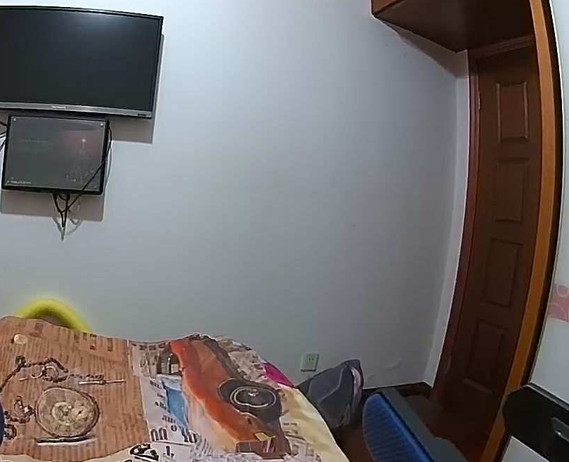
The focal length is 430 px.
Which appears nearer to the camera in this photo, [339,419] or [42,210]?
[42,210]

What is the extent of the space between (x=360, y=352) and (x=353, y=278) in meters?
0.405

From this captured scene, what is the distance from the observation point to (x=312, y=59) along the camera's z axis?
6.337 feet

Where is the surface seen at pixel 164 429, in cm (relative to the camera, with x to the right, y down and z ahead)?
(-21.0, 36.8, 71.6)

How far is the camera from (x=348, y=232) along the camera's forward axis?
2.074 metres

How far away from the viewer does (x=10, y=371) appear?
0.702 metres

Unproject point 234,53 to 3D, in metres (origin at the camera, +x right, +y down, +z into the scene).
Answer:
(-0.183, -0.778, 1.767)

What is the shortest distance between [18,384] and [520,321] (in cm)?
206.9

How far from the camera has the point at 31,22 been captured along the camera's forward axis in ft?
4.341

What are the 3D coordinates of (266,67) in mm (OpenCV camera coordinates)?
(-53, -726, 1835)

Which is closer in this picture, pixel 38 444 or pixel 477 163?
pixel 38 444

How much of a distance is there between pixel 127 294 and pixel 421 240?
1.542 m

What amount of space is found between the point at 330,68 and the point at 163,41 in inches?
31.24

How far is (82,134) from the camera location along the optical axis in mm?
1449

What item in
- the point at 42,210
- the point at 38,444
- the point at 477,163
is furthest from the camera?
the point at 477,163

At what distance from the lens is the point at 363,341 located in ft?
7.173

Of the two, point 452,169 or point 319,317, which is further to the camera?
point 452,169

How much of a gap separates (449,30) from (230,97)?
1307mm

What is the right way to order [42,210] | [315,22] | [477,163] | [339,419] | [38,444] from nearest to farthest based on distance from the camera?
1. [38,444]
2. [42,210]
3. [339,419]
4. [315,22]
5. [477,163]

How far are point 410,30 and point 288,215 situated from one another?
1293 mm

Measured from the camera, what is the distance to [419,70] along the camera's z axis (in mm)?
2228

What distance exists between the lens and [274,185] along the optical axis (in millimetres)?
1885

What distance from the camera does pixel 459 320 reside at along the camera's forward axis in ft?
7.338
